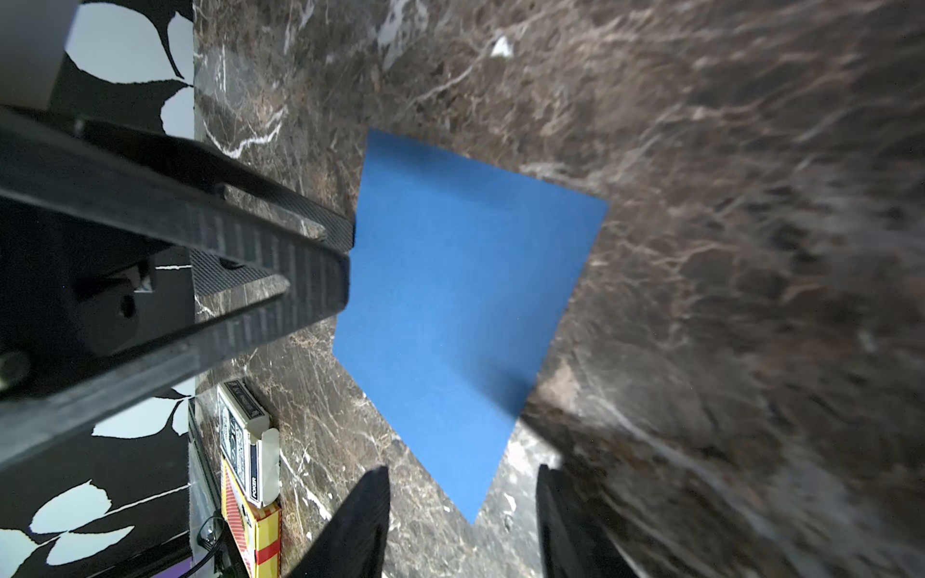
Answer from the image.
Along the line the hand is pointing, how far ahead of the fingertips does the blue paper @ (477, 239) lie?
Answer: 0.050 m.
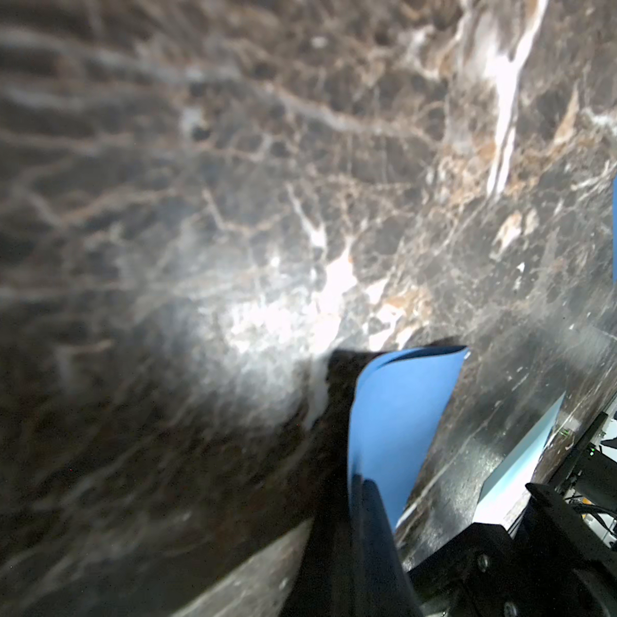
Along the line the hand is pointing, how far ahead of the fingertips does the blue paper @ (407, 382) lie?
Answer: 0.015 m.
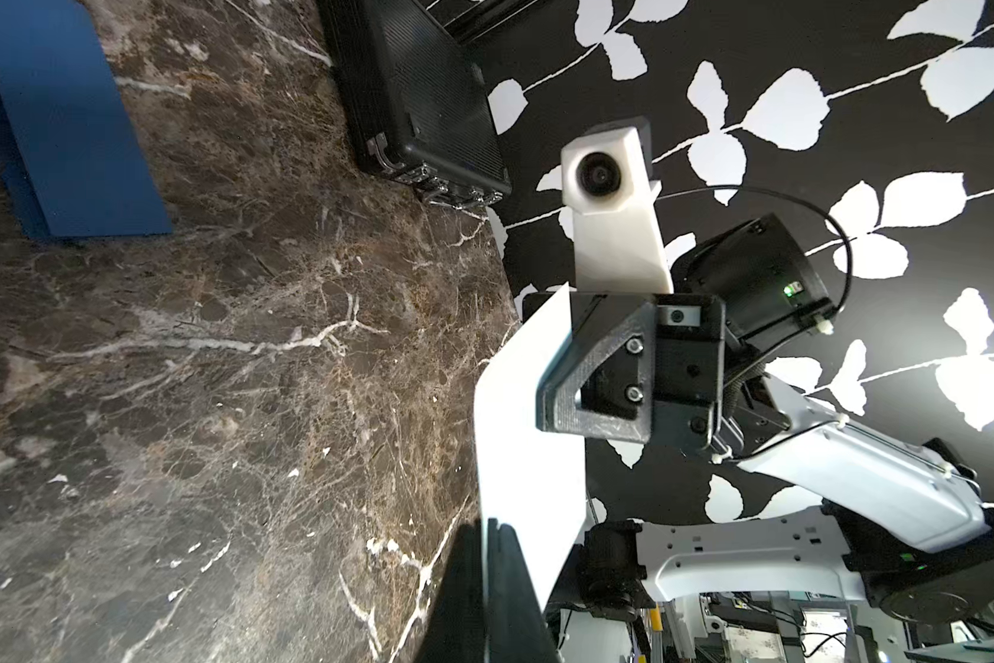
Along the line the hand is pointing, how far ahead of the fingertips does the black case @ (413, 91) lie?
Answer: 0.400 m.
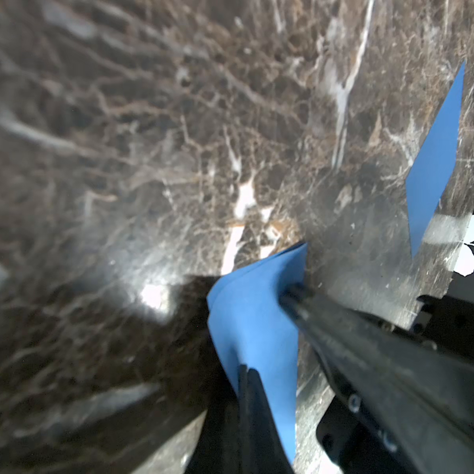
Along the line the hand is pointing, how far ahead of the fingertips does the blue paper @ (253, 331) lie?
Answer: 0.009 m.
